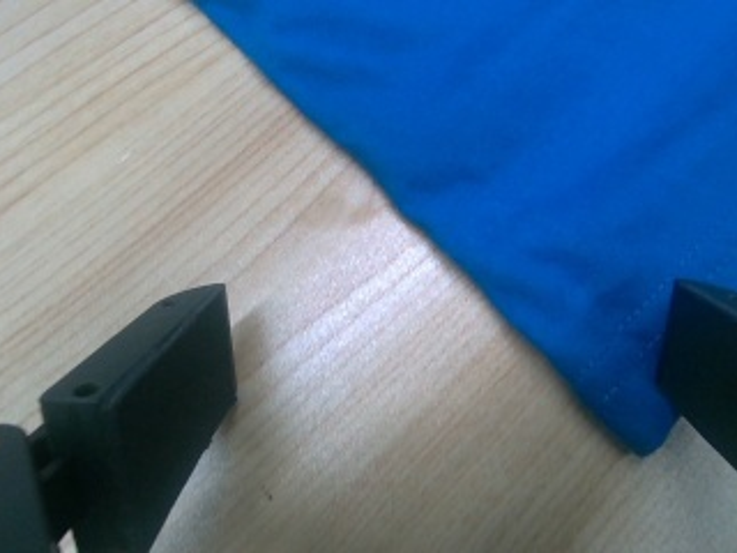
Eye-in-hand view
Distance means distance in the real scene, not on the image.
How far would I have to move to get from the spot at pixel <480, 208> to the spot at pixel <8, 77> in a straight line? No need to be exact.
about 12 cm
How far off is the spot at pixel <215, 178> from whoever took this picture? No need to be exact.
about 12 cm
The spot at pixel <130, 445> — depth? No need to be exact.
about 6 cm
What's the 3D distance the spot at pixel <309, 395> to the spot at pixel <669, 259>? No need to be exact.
about 8 cm
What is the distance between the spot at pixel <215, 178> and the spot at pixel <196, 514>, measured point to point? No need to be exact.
about 7 cm
